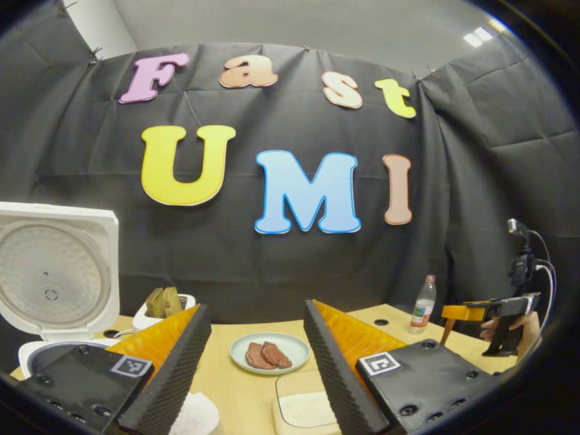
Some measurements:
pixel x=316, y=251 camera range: 804 millimetres.
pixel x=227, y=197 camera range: 746 millimetres.
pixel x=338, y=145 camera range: 832 millimetres.
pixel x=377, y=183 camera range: 848 millimetres.
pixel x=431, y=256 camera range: 755 millimetres.
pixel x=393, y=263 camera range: 874 millimetres.
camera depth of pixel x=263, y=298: 762 millimetres.
